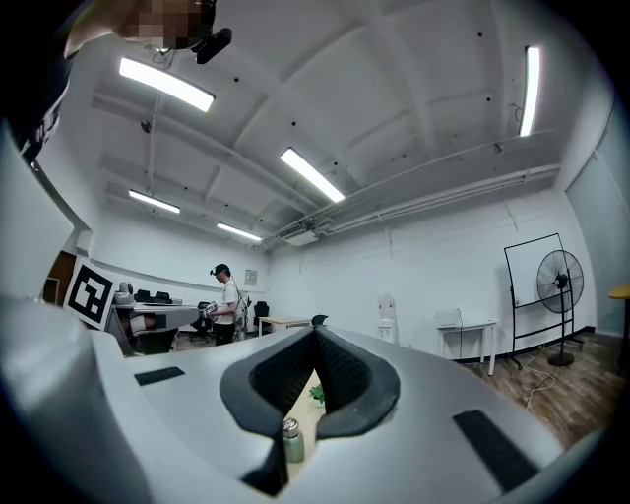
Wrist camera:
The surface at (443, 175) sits 2.29 m from the camera.
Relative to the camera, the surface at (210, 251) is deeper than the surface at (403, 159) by 1.46 m.
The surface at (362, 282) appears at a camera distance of 2.97 m.
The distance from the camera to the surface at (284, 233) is 3.98 m.
